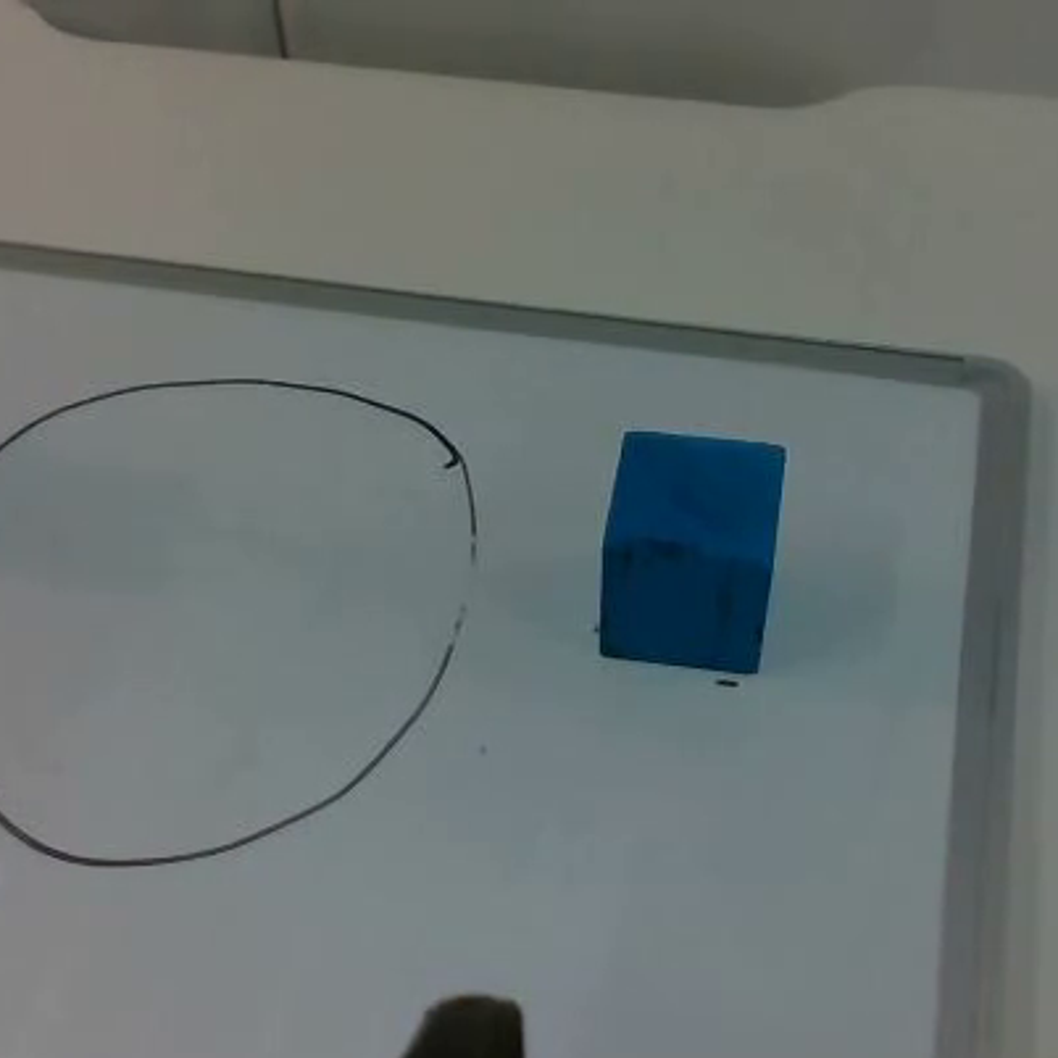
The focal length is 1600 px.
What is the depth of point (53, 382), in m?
0.576
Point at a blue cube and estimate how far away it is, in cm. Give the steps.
Pixel: (690, 548)
Opposite edges: (673, 664), (704, 437)
Size in the image = √((704 - 673)² + (664 - 437)²) = 229 px
True size ≈ 6.8 cm
Distance = focal length · true size / size in the image = 1600 · 6.8 / 229 = 47.5 cm
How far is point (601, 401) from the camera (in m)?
0.566
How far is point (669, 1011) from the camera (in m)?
0.410
